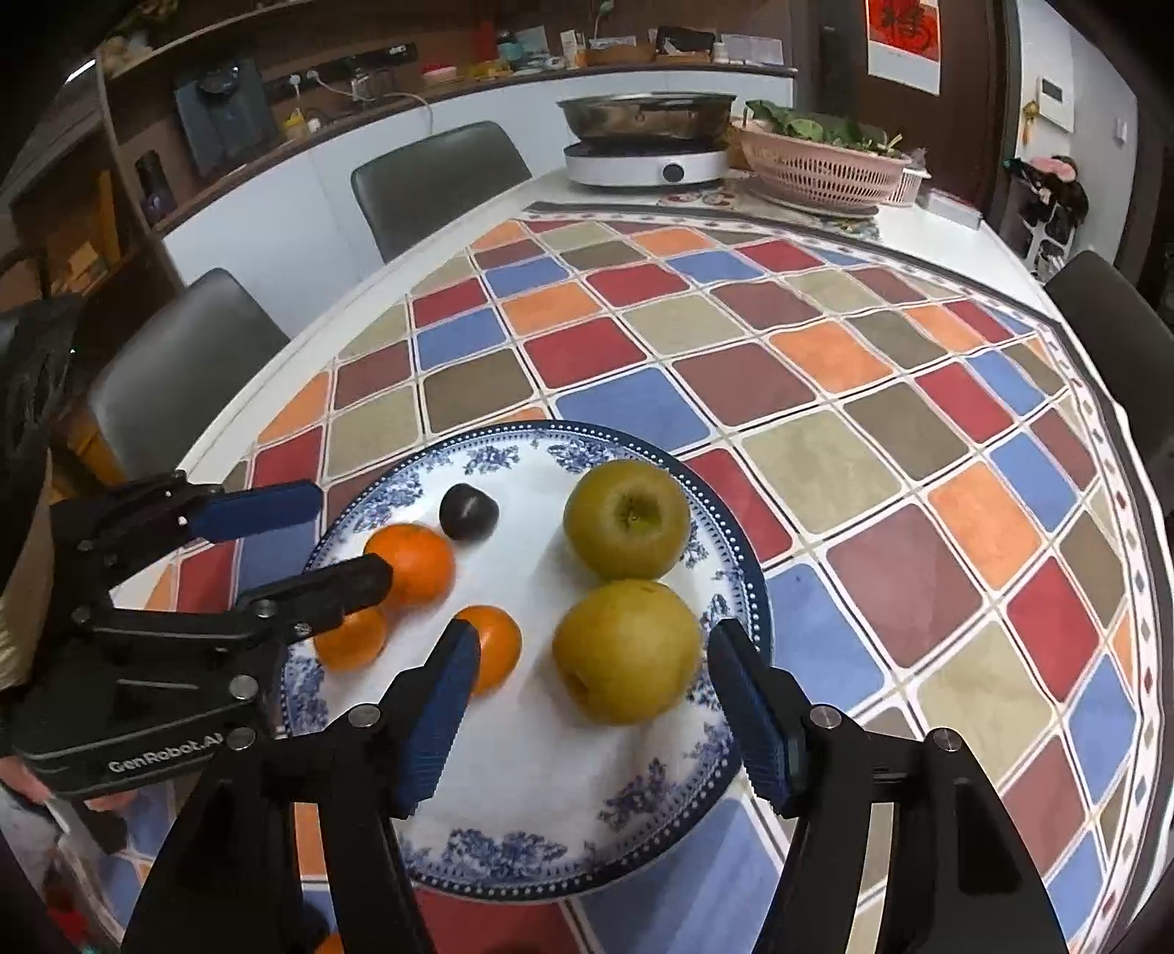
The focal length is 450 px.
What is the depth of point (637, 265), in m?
0.36
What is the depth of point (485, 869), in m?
0.12
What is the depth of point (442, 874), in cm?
11.3
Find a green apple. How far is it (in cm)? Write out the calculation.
Pixel: (625, 518)
Endpoints: (563, 519), (690, 519)
Size in the image = 690 - 563 = 127 px
Actual size ≈ 4.6 cm
Distance from the camera = focal length × actual size / size in the image = 450 × 4.6 / 127 = 16.3 cm
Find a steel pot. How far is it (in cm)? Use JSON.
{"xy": [637, 117], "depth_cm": 41.3}
